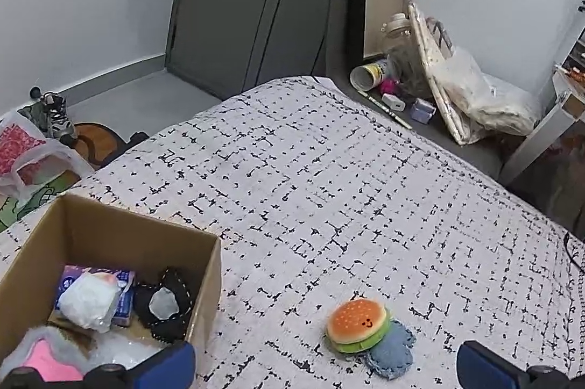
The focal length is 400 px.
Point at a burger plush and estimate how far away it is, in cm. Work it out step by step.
Location: (359, 323)
Edges: (329, 338), (388, 312)
Span in the image = √((388 − 329)² + (338 − 312)²) = 64 px
Actual span ≈ 6.0 cm
Distance = focal length × actual span ÷ span in the image = 400 × 6.0 ÷ 64 = 37.5 cm
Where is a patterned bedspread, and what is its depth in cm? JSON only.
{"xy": [326, 204], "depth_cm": 51.3}
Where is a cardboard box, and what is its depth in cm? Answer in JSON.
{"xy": [78, 231], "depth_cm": 31.1}
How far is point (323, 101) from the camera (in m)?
0.701
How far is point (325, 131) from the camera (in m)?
0.632
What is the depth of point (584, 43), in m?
0.719
